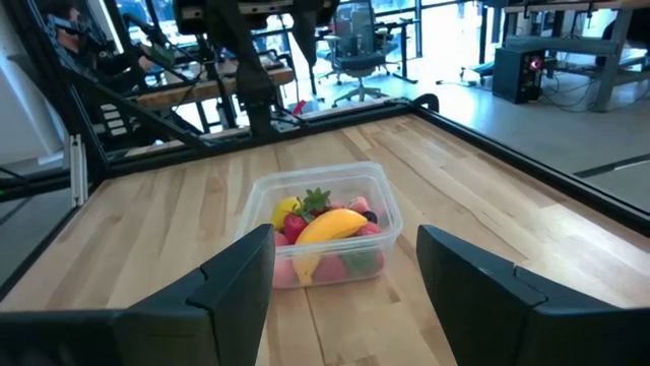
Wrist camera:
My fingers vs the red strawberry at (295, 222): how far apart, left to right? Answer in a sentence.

Measured left/right from the fingertips, the red strawberry at (295, 222) sits 45 mm to the left.

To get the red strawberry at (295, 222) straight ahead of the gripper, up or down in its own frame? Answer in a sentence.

In gripper coordinates, pointing straight at the red strawberry at (295, 222) requires the gripper to move down.

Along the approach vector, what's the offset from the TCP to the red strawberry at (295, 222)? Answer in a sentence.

Measured along the approach axis, the fingertips are short of the red strawberry at (295, 222) by 253 mm.

